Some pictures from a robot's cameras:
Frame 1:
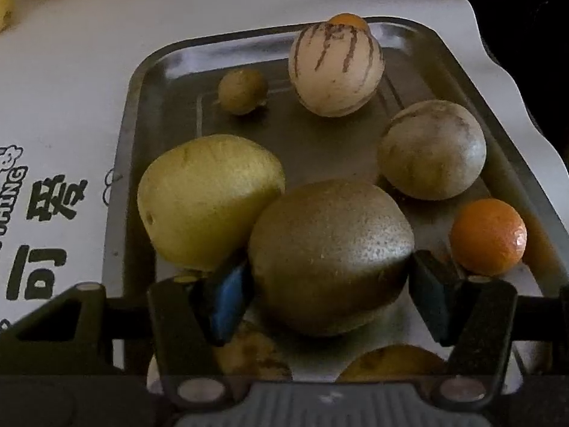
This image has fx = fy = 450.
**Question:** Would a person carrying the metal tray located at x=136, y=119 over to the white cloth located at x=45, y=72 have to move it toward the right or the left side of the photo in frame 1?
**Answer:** left

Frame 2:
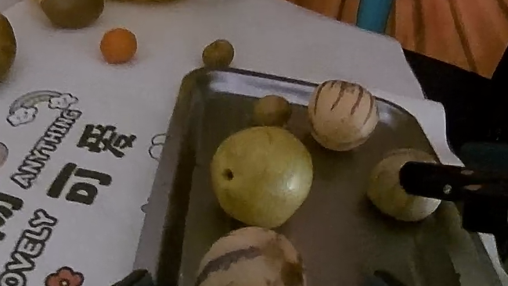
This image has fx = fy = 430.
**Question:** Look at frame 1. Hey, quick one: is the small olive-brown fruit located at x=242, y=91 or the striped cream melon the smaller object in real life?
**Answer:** small olive-brown fruit

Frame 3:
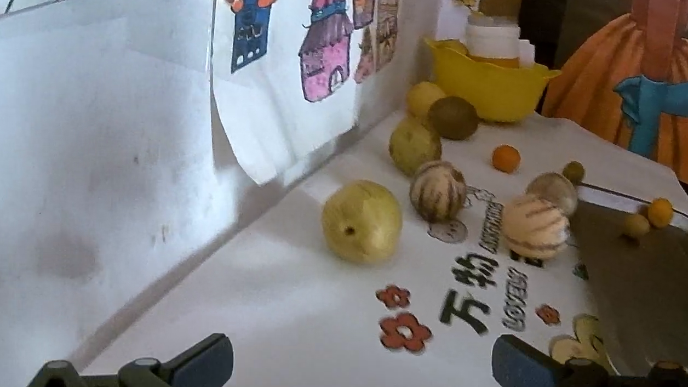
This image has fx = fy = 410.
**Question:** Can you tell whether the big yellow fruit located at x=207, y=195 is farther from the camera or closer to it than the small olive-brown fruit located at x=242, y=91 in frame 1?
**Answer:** closer

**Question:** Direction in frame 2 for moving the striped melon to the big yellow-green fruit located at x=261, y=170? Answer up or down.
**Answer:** up

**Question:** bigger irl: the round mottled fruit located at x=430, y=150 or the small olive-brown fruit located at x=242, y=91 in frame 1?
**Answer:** round mottled fruit

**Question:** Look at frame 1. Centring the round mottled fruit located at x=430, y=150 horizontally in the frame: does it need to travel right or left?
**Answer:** left

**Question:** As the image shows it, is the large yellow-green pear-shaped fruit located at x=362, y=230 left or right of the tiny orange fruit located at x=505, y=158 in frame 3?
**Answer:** left

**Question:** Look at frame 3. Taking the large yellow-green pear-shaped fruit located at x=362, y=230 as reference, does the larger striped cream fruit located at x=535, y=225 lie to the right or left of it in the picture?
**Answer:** right

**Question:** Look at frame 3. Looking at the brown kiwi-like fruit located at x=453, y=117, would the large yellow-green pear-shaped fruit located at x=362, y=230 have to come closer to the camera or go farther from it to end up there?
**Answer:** farther

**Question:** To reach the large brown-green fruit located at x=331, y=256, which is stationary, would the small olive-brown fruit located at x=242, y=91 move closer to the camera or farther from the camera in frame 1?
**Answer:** closer

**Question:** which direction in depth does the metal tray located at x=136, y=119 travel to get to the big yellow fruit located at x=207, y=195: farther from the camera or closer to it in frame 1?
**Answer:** closer

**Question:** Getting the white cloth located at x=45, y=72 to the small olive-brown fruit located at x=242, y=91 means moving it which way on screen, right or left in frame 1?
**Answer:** right

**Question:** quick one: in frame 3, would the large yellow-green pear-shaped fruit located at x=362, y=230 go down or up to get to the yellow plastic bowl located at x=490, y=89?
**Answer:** up

